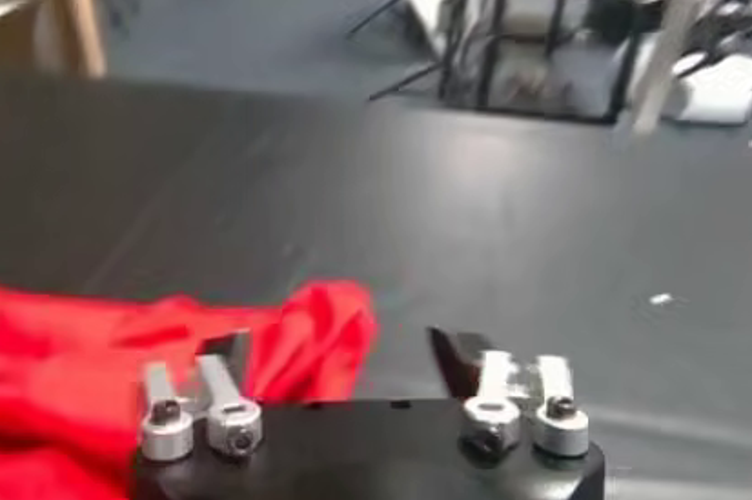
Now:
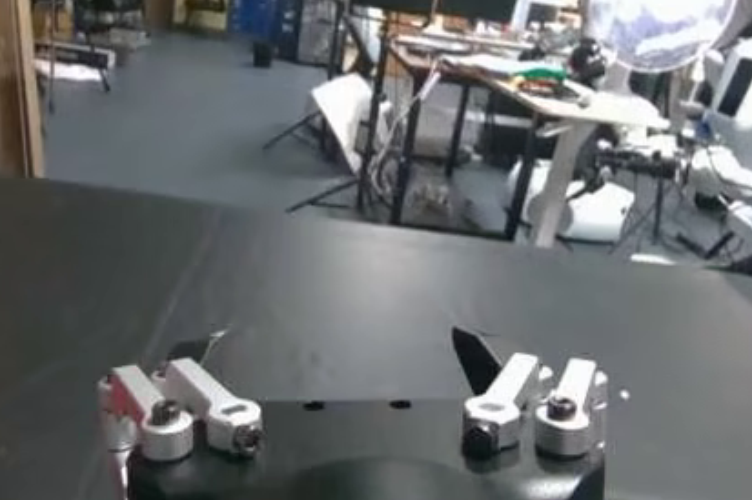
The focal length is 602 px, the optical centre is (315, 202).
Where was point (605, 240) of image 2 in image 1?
[726, 123]
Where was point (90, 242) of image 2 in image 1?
[93, 137]
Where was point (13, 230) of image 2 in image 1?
[21, 126]
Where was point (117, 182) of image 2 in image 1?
[199, 78]
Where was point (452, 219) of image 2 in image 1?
[549, 103]
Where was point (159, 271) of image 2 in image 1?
[156, 165]
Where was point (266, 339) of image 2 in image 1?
[253, 235]
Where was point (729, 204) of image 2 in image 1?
out of view
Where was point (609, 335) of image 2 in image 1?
[662, 231]
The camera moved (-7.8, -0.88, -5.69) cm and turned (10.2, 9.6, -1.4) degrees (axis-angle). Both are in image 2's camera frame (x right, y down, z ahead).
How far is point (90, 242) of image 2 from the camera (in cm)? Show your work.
Match in image 1: (93, 137)
Lens distortion: small
Corrected for the turn = (93, 137) rotated by (-10.2, -9.6, 1.4) degrees = (-29, 237)
Shift in x = -29 − 90 = -119 px
Pixels from centre = -29 − 315 = -344 px
Depth = (focal length × move right − pixels from centre × move ahead) ÷ shift = (602 × (-7.8) − (-344) × (-5.69)) ÷ (-119) = (-4695.6 − 1957.36) ÷ (-119) = -6652.96 ÷ (-119) = 55.9 cm
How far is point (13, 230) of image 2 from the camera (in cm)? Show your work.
Match in image 1: (21, 126)
Lens distortion: small
Corrected for the turn = (21, 126) rotated by (-10.2, -9.6, 1.4) degrees = (-113, 222)
Shift in x = -113 − 13 = -126 px
Pixels from centre = -113 − 315 = -428 px
Depth = (focal length × move right − pixels from centre × move ahead) ÷ shift = (602 × (-7.8) − (-428) × (-5.69)) ÷ (-126) = (-4695.6 − 2435.32) ÷ (-126) = -7130.92 ÷ (-126) = 56.6 cm
